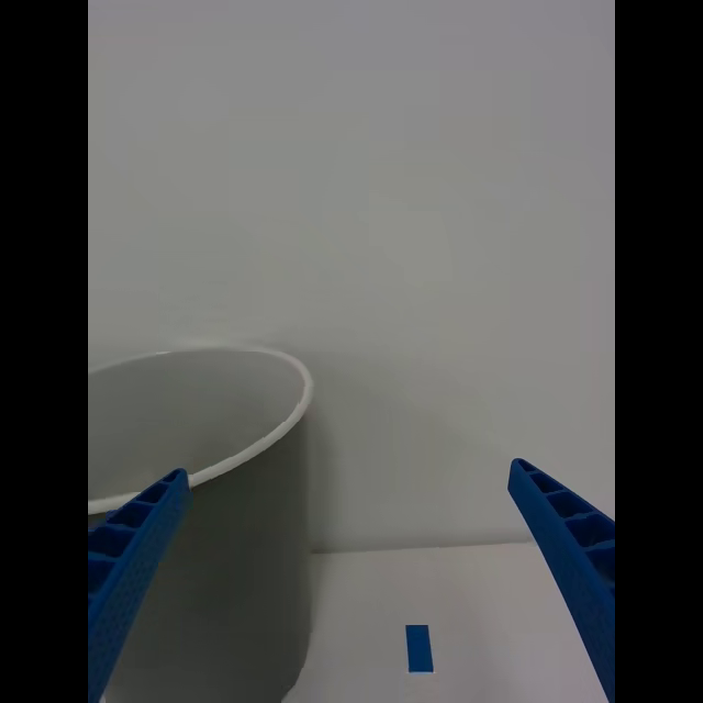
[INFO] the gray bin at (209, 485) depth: 8.1 inches
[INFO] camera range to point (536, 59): 11.4 inches
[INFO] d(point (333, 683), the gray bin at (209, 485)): 9.1 inches
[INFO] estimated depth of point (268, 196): 13.0 inches
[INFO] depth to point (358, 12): 11.3 inches
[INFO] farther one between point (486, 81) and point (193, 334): point (193, 334)
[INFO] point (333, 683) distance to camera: 12.8 inches
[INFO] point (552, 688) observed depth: 12.3 inches
